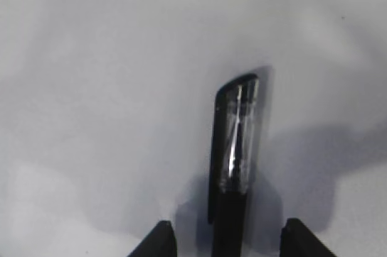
Query: Q: in the tool frame, how should the end effector translate to align with the pen at (231, 206) (centimeters)?
Result: I'd say 0.2 centimeters right and 1.1 centimeters up.
